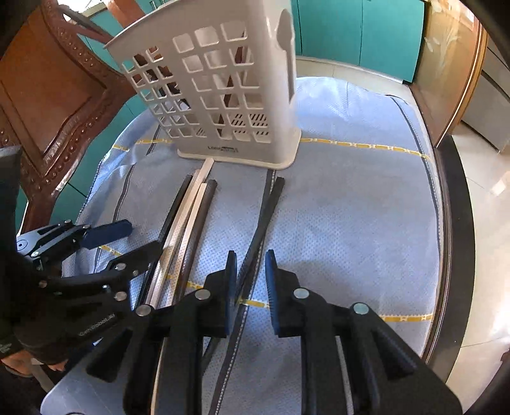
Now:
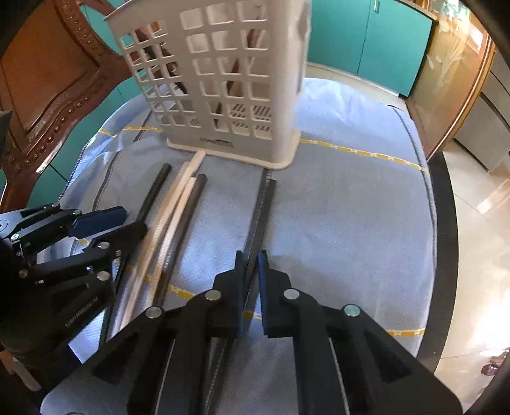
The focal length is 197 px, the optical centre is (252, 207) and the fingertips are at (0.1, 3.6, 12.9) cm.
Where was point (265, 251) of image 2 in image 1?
[273, 250]
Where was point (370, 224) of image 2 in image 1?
[372, 215]
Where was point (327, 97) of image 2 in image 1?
[324, 94]
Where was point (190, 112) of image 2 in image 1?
[195, 124]
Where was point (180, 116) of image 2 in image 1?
[187, 128]
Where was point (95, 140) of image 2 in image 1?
[110, 155]
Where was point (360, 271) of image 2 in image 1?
[364, 262]
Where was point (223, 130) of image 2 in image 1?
[227, 138]
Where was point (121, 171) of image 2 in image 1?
[137, 183]
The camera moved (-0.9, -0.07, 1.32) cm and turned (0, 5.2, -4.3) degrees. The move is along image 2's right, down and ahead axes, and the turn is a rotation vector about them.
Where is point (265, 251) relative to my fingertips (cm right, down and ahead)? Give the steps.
In image 1: (273, 250)
Lens distortion: small
Without the rotation = (273, 250) rotated by (0, -5.2, 4.3) degrees = (252, 251)
Disparity in x = 252 - 265 = -13 px
Pixels from centre = 252 - 252 = 0 px
Depth = (focal length × move right - pixels from centre × move ahead) / disparity = (197 × (-0.9) - 0 × 1.32) / (-13) = (-177.3 - 0) / (-13) = -177.3 / (-13) = 13.6 cm
Right of the camera = (x - centre x) × depth / focal length = (265 - 252) × 13.6 / 197 = 0.9 cm
Down from the camera = (y - centre y) × depth / focal length = (251 - 207) × 13.6 / 197 = 3.0 cm
Offset = (right, down, depth) - fingertips = (0.9, 3.0, 13.6) - (0.1, 3.6, 12.9) = (0.8, -0.6, 0.7) cm
Would the fingertips close on that exact spot? maybe
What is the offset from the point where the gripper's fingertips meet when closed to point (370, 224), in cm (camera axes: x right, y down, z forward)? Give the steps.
In image 1: (372, 215)
Lens distortion: large, but it has little effect on this depth
Without the rotation = (372, 215) rotated by (0, -5.2, 4.3) degrees = (348, 223)
Disparity in x = 348 - 370 = -22 px
Pixels from centre = 348 - 252 = 96 px
Depth = (focal length × move right - pixels from centre × move ahead) / disparity = (197 × (-0.9) - 96 × 1.32) / (-22) = (-177.3 - 126.72) / (-22) = -304.02 / (-22) = 13.8 cm
Right of the camera ≈ 9.5 cm
Down from the camera ≈ 1.4 cm
Offset = (right, down, depth) - fingertips = (9.5, 1.4, 13.8) - (0.1, 3.6, 12.9) = (9.4, -2.2, 0.9) cm
Would the fingertips close on that exact spot? no
